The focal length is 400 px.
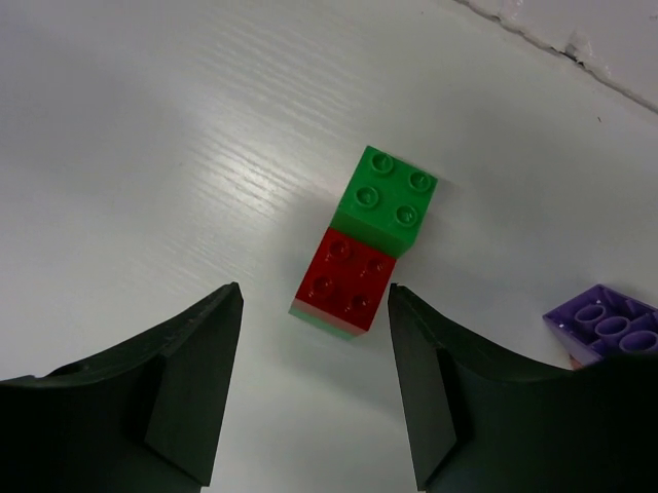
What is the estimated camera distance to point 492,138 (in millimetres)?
185

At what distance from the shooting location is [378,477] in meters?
0.22

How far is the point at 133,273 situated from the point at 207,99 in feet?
0.31

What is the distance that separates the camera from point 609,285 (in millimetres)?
194

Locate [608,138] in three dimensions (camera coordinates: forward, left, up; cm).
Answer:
(18.3, -12.6, 5.0)

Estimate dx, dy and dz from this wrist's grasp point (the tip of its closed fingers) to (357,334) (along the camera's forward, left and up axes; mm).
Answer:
(24, -17, -19)

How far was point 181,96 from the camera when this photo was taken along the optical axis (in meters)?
0.19

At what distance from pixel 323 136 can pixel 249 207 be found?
0.05 metres

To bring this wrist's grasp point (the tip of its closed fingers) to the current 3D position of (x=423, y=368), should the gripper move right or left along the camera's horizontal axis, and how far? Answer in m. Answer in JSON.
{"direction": "right", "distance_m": 0.029}

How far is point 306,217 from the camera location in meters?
0.20

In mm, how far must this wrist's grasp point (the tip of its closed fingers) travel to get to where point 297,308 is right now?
34

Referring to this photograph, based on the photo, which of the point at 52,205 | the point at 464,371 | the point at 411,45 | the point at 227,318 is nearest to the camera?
the point at 464,371

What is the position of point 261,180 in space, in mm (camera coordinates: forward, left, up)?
(194, 34, 32)

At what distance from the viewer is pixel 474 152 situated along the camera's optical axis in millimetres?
187

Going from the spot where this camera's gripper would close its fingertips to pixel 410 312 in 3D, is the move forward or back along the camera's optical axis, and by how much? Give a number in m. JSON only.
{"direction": "back", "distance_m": 0.033}

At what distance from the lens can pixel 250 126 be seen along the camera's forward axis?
190 mm

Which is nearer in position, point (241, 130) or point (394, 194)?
point (394, 194)

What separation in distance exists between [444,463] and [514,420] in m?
0.04

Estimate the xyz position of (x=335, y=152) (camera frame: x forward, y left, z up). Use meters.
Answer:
(0.190, -0.001, 0.045)

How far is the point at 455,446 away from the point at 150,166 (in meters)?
0.18

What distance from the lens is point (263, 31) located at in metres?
0.18

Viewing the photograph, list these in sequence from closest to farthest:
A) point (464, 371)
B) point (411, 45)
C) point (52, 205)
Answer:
point (464, 371) < point (411, 45) < point (52, 205)

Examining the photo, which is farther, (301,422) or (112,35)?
(301,422)

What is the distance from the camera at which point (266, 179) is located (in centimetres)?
19.4

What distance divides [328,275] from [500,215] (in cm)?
9.0

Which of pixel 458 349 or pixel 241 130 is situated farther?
pixel 241 130

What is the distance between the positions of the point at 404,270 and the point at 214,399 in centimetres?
11.1
